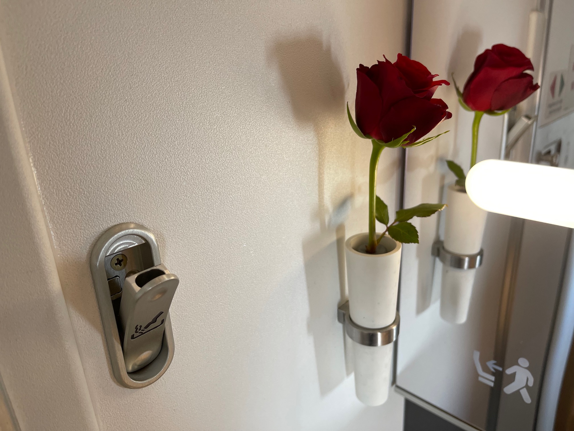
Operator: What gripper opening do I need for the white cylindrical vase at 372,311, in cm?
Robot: 3.3
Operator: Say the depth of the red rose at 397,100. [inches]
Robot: 12.1
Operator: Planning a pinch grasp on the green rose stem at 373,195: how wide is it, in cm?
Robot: 0.5
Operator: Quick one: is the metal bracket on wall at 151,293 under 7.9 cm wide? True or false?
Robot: true
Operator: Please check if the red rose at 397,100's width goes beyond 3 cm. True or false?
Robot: true
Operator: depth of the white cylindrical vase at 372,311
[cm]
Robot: 38.2
